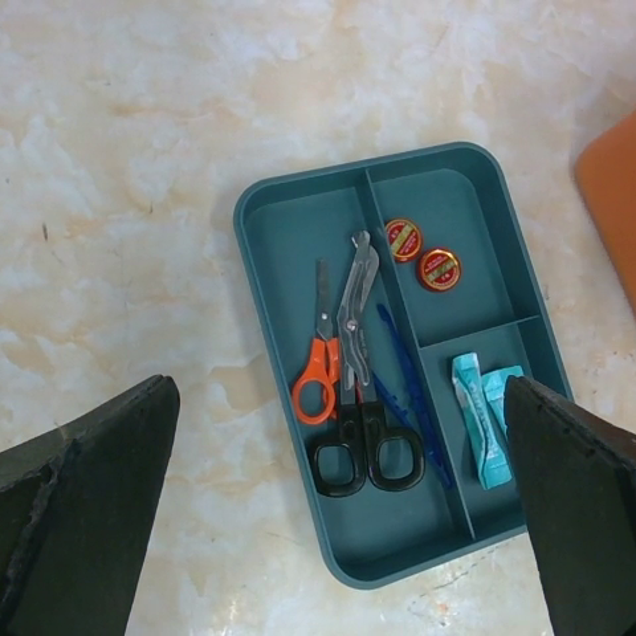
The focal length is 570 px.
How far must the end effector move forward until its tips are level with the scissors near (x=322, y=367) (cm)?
Estimated 10.0 cm.
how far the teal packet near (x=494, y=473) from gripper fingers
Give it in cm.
The teal packet near (x=494, y=473) is 20.6 cm away.
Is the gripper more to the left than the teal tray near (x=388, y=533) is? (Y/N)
Y
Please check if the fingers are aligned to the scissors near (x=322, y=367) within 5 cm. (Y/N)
N
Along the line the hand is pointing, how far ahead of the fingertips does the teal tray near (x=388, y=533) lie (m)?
The teal tray near (x=388, y=533) is 0.030 m ahead.
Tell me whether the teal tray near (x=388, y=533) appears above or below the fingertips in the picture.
The teal tray near (x=388, y=533) appears below the fingertips in the picture.
